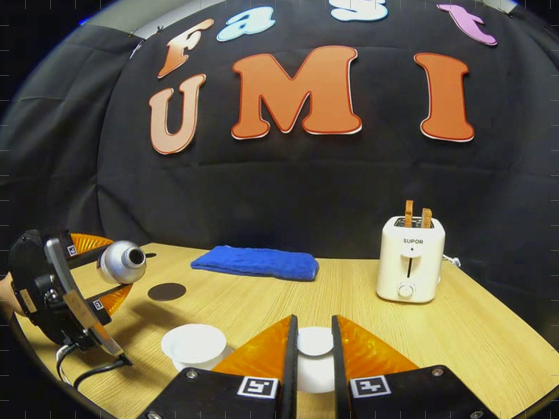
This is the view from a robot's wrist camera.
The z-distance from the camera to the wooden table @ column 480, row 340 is 18 centimetres.
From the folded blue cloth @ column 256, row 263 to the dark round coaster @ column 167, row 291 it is 26 centimetres.
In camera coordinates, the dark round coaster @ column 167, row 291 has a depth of 48 centimetres.
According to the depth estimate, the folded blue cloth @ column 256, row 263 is 62 centimetres from the camera.
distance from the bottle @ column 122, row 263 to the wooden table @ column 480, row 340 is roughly 54 centimetres
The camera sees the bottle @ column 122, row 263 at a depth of 25 centimetres.
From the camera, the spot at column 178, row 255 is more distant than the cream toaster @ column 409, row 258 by 42 centimetres.
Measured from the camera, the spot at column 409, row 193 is 52 centimetres away.
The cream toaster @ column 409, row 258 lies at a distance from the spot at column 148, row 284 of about 63 centimetres.
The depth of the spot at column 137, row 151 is 87 centimetres.
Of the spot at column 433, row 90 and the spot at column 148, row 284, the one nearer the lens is the spot at column 433, row 90.
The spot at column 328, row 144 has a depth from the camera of 57 centimetres.
